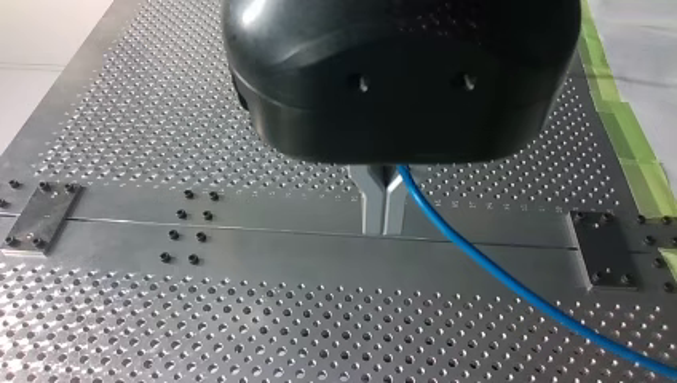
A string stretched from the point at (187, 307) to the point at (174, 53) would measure 45.6 centimetres.
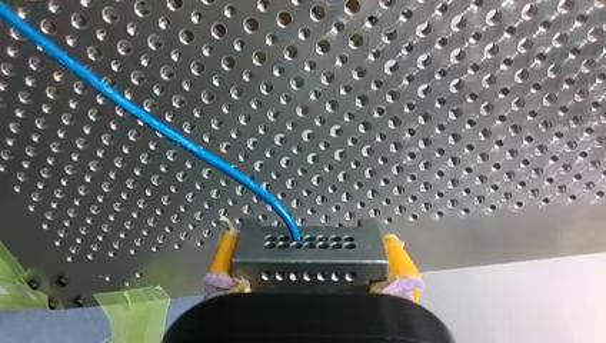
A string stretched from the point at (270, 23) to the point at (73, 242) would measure 25.7 centimetres.
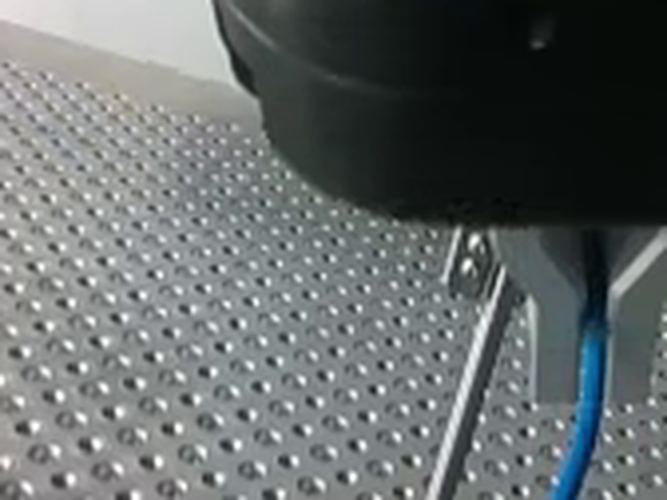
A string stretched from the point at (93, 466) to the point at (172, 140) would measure 28.0 centimetres.
